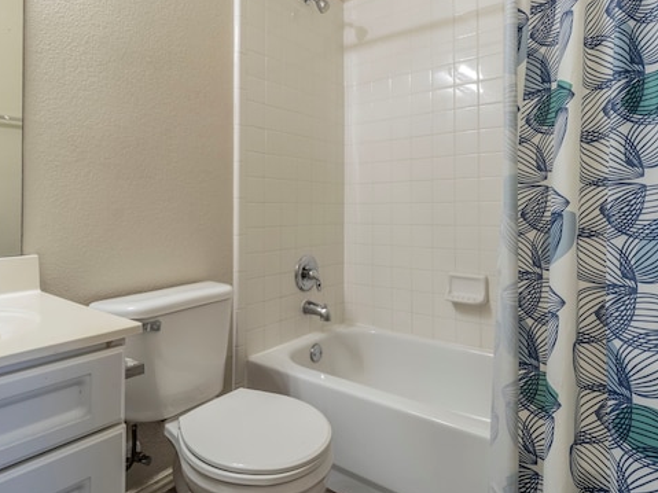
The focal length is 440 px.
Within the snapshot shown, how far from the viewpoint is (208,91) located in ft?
5.23

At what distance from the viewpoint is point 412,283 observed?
2.08m

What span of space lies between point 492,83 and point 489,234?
622 millimetres

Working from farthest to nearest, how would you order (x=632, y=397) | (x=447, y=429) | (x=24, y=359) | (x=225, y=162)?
(x=225, y=162) → (x=447, y=429) → (x=632, y=397) → (x=24, y=359)

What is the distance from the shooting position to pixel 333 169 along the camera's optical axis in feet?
7.17

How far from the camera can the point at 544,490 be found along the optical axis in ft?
3.26

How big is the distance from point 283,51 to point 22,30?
1.04 meters

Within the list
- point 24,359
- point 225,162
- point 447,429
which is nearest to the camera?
point 24,359

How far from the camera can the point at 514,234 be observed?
3.56ft

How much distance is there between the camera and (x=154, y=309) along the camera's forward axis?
1233mm

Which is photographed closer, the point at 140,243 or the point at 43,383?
the point at 43,383

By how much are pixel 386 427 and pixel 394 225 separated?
99 centimetres

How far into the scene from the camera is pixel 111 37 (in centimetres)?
129

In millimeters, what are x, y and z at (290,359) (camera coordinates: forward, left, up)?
(1799, 160, -459)

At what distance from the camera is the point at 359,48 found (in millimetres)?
2189

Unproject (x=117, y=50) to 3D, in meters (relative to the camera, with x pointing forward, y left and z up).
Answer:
(1.30, 0.66, 0.61)

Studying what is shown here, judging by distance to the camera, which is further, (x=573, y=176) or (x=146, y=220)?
(x=146, y=220)

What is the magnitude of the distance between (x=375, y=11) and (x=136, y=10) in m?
1.22

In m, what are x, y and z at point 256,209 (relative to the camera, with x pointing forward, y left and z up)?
(1.78, 0.30, 0.15)

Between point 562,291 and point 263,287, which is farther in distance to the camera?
point 263,287

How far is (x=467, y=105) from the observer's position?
6.15 ft

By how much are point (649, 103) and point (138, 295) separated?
1.37 metres

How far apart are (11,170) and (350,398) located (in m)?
1.20
